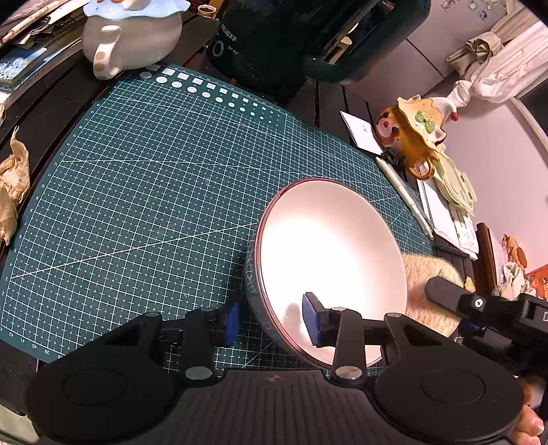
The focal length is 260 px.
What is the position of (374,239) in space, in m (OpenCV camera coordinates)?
(0.070, 0.001, 0.169)

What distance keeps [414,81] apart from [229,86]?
1684mm

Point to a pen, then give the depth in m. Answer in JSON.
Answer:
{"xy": [404, 195], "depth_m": 0.325}

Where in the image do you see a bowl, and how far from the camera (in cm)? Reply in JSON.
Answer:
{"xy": [329, 246], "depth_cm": 17.1}

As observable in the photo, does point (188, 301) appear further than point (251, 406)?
Yes

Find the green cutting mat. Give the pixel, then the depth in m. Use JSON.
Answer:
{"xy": [154, 178], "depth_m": 0.170}

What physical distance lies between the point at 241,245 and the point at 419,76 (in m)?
1.801

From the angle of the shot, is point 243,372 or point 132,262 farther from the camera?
point 132,262

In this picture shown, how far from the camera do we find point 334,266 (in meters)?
0.171

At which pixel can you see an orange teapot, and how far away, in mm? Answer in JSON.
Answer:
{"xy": [411, 134], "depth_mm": 315}

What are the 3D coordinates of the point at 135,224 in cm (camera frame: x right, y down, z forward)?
(-9.3, -1.0, 15.2)

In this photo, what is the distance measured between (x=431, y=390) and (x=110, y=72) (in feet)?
0.931

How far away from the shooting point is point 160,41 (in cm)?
16.9

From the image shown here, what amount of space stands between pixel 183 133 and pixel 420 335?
8.55 inches

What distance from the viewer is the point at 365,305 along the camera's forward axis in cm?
16.3

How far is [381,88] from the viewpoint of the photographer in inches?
55.62

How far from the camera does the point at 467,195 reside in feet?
1.451

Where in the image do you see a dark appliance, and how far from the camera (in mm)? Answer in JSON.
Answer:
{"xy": [291, 41], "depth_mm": 213}

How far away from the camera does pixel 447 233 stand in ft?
1.252

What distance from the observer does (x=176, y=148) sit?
187 mm

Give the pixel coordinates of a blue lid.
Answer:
[156, 6]

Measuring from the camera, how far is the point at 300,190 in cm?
14.8

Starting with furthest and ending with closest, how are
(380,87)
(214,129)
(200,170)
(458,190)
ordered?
1. (380,87)
2. (458,190)
3. (214,129)
4. (200,170)
